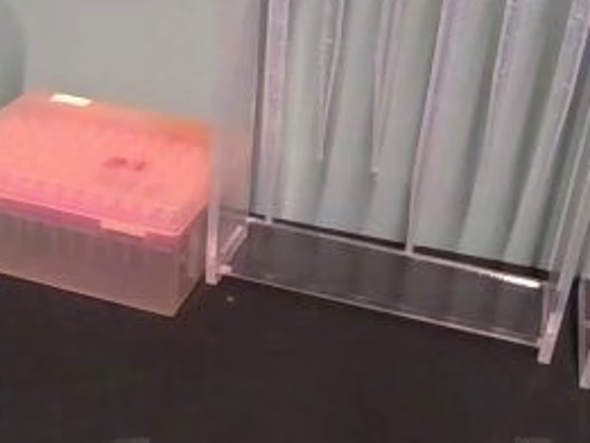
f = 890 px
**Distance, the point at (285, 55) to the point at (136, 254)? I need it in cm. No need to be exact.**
Just about 12 centimetres.

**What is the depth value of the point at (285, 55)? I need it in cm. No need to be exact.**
I'd say 41 centimetres.

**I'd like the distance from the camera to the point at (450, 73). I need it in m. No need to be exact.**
0.39 metres or so.

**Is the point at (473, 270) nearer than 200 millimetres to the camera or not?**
No

